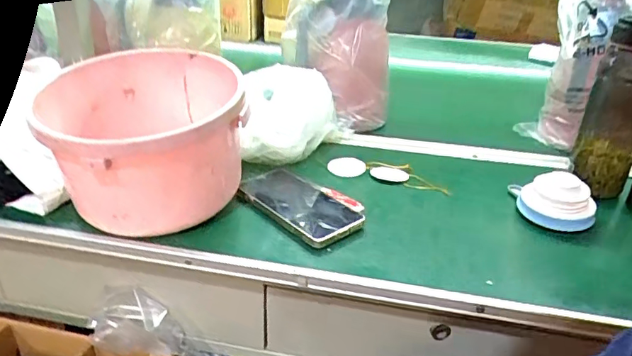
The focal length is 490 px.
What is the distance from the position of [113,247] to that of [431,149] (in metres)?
0.501

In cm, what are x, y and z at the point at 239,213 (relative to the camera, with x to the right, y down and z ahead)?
(-9.3, 4.2, 59.5)

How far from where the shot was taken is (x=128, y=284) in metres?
0.589

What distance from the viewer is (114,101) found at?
2.119ft

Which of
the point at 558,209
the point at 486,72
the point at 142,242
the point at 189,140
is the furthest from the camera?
the point at 486,72

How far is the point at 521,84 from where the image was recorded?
147.4 cm

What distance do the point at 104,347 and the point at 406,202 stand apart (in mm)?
408

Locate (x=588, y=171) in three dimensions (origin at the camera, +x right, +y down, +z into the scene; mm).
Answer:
(359, -9, 651)

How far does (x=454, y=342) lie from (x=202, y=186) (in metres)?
0.318

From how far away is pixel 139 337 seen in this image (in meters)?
0.561

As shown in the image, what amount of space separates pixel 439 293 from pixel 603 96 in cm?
36.2

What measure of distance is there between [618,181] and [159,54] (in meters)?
0.618

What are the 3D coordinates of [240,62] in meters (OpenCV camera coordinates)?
(-0.250, -0.381, 1.637)

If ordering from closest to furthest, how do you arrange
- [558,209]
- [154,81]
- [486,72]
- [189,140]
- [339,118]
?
[189,140]
[558,209]
[154,81]
[339,118]
[486,72]

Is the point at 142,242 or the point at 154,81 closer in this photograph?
the point at 142,242

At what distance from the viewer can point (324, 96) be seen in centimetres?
76.1

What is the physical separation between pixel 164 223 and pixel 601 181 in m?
0.551

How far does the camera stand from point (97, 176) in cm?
47.1

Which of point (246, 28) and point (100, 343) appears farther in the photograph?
point (246, 28)

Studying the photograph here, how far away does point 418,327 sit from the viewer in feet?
1.749

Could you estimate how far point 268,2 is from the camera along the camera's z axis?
140.8 cm

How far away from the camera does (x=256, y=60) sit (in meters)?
1.587

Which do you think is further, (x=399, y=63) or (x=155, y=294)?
(x=399, y=63)
